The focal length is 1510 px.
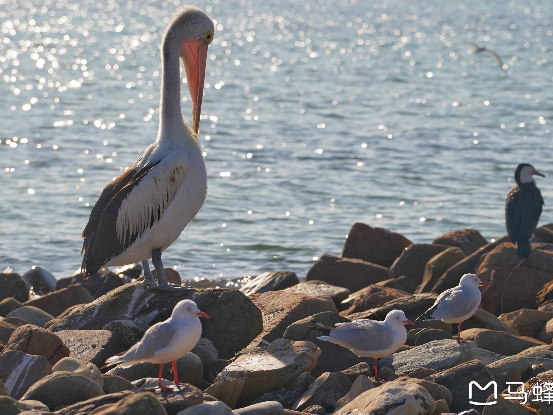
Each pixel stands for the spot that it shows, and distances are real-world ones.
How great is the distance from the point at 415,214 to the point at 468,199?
206 cm

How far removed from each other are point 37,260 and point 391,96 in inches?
1248

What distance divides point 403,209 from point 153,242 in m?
17.0

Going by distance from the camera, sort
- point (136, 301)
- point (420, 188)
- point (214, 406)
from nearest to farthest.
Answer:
1. point (214, 406)
2. point (136, 301)
3. point (420, 188)

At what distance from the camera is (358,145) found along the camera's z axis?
40.0m

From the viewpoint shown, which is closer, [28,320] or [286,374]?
[286,374]

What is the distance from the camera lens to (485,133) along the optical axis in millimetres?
42909

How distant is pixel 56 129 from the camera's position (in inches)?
1733

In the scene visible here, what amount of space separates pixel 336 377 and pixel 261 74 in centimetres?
5627

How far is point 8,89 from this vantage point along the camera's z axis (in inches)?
2314

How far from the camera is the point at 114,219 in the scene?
1373cm

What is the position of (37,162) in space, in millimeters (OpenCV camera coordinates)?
(-5768, -1085, 36373)

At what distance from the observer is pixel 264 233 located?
91.2 ft

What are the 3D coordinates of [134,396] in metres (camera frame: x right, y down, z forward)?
(-0.87, 1.16, 9.23)

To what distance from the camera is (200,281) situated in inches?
926

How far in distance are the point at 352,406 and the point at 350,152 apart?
28065 millimetres

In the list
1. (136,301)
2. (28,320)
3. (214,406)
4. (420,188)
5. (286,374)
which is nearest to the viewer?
(214,406)

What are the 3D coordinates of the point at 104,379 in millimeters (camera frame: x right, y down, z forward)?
(-1266, 1260, 11062)

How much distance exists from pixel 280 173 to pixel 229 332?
68.1 feet

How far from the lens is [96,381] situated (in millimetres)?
10742

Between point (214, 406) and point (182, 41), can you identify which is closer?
point (214, 406)

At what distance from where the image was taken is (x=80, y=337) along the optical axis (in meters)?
13.2

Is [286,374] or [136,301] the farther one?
[136,301]
